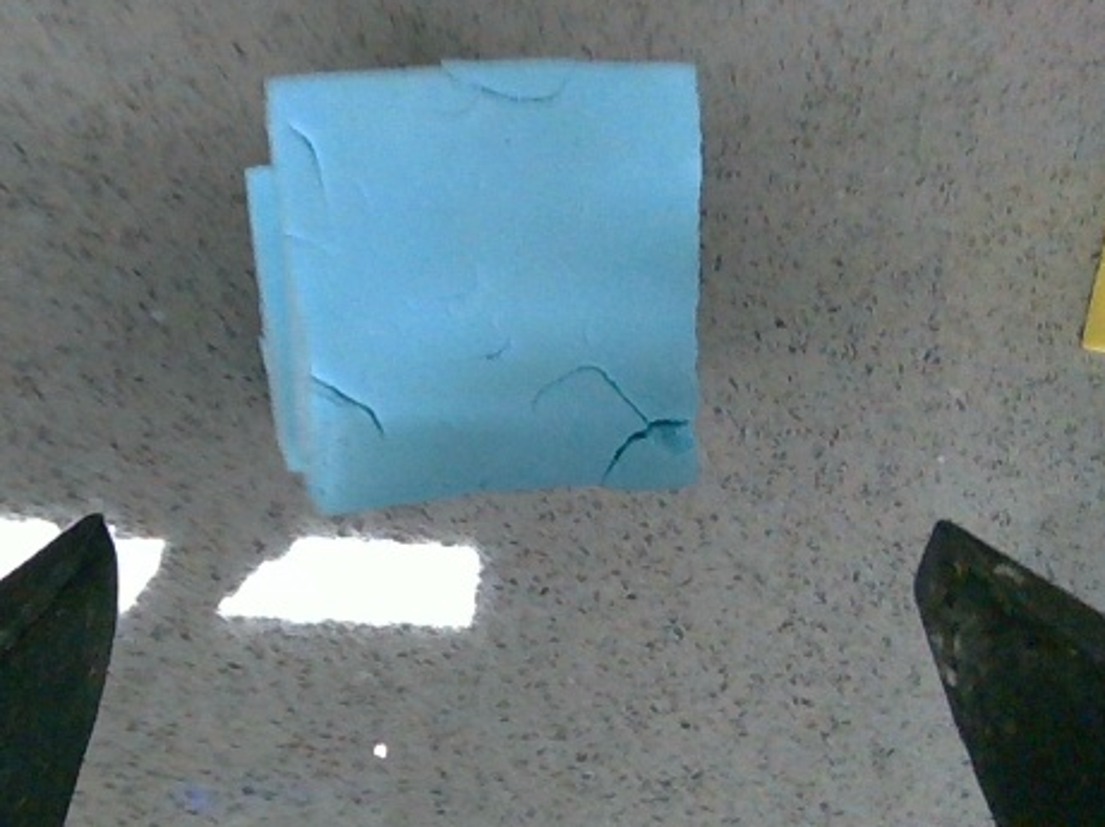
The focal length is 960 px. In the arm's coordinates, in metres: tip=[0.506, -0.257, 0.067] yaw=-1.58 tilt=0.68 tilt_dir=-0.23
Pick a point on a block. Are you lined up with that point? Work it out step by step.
Block: at (478, 226)
Going straight down, the gripper lands at: (346, 527)
Gap right in the picture ≈ 0.002 m
Gap up in the picture ≈ 0.043 m
Picture right, in the arm's axes = (cos(yaw), sin(yaw)) = (cos(-1.58), sin(-1.58)) = (-0.009, -1.000)
Picture up, in the arm's axes = (-sin(yaw), cos(yaw)) = (1.000, -0.009)
Move = gap right × picture right + gap up × picture up = 0.002 × (-0.009, -1.000) + 0.043 × (1.000, -0.009) = (0.043, -0.002) m
Target = tip + move = (0.506, -0.257) + (0.043, -0.002) = (0.549, -0.259) m
Distance to move = √(0.043² + (-0.002)²) = 0.043 m
Lined up (within 0.02 m)? 0.043 ≥ 0.02, so no
